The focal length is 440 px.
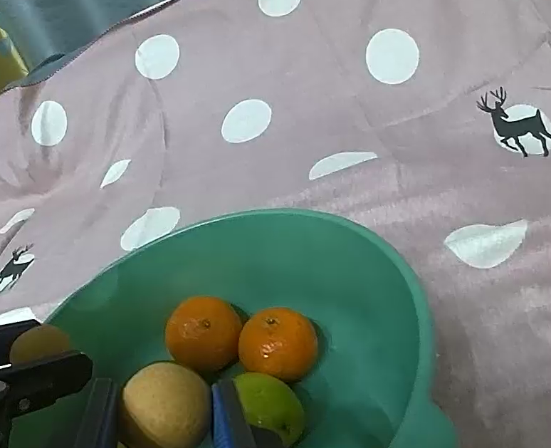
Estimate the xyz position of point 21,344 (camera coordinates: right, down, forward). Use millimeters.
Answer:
(-103, 48, 151)

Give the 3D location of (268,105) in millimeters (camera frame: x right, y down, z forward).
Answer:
(-5, -151, 545)

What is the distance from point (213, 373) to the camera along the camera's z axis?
24.6cm

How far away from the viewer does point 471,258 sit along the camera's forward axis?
26.6 centimetres

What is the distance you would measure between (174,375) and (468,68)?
46.4 centimetres

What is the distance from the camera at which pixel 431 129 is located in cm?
42.8

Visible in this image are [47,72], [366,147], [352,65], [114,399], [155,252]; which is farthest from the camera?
[47,72]

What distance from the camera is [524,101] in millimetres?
396

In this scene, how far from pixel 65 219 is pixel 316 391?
45.0 cm

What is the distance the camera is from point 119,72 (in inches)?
23.51

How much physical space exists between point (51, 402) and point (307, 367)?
13.3 cm

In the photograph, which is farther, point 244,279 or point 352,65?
point 352,65

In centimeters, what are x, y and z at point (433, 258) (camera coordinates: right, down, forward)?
(10.6, 1.9, 27.8)

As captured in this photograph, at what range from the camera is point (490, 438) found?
17.3cm

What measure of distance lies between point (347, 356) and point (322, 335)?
20 millimetres

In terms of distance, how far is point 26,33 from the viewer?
0.909m

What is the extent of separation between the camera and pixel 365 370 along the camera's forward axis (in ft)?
0.708

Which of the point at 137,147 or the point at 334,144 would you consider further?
the point at 137,147

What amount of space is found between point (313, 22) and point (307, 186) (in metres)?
0.262

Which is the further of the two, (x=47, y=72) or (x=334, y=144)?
(x=47, y=72)

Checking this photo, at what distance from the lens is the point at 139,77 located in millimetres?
595

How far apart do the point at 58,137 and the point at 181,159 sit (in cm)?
23.4

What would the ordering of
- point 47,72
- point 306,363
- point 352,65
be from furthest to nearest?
point 47,72 > point 352,65 > point 306,363
